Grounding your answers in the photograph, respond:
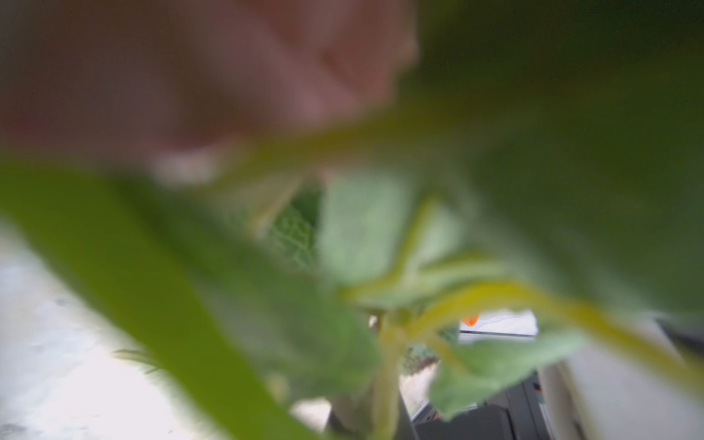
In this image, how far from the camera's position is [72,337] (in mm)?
125

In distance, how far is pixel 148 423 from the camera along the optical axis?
15.5cm

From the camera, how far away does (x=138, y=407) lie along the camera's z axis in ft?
0.493

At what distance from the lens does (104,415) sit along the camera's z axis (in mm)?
138

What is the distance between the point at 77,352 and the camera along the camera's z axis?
0.127 m

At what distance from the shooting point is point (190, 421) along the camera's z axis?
17.5cm

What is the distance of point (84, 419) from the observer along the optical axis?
0.434 feet

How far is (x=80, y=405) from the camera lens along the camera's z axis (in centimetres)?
13.0
